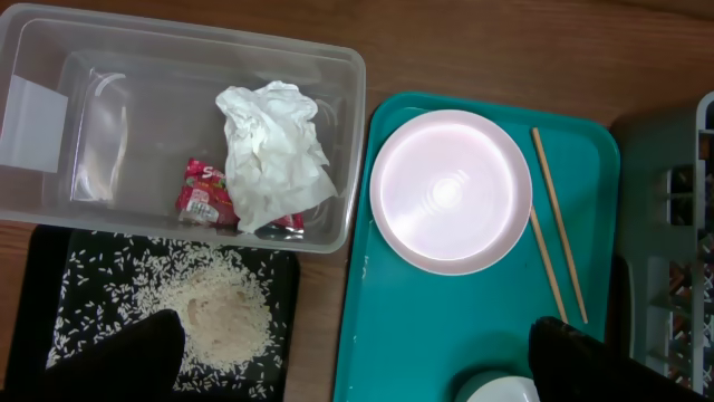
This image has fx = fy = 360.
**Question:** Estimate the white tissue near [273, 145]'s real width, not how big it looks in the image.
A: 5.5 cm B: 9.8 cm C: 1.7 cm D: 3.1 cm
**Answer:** B

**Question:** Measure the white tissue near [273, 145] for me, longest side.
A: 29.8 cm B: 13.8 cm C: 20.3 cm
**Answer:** B

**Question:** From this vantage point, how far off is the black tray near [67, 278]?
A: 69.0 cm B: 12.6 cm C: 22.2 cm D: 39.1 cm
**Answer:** D

